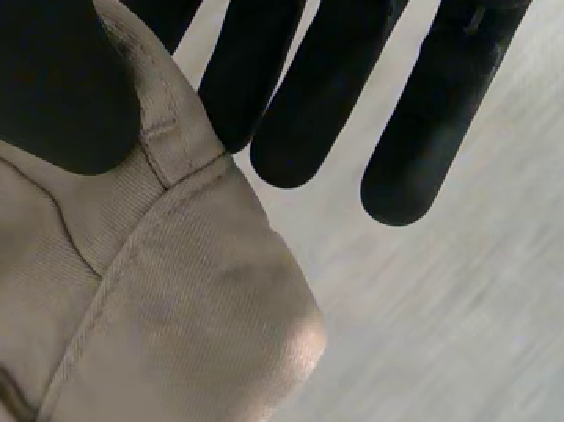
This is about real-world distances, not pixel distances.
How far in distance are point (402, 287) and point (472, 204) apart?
9.0 cm

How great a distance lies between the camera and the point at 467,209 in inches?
20.93

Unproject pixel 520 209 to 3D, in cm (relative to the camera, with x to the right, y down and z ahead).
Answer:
(19.3, -0.1, 53.0)

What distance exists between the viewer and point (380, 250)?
20.76 inches

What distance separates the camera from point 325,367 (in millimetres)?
512

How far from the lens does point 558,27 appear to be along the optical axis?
1.831 ft

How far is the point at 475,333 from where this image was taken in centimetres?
51.3

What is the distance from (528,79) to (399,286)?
8.22 inches

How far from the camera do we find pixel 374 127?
54.7 cm

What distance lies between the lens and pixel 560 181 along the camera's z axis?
0.533 metres

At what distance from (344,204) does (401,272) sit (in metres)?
0.072

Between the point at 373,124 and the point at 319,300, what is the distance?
0.158 meters

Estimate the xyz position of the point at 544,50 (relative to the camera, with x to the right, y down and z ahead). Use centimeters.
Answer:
(22.2, -13.7, 55.5)

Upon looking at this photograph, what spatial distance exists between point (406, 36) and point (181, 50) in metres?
0.202

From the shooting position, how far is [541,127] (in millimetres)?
542

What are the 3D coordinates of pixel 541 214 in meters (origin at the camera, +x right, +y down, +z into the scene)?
(0.209, 0.003, 0.529)

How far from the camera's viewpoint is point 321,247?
1.738 ft

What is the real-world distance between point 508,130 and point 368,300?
185 millimetres
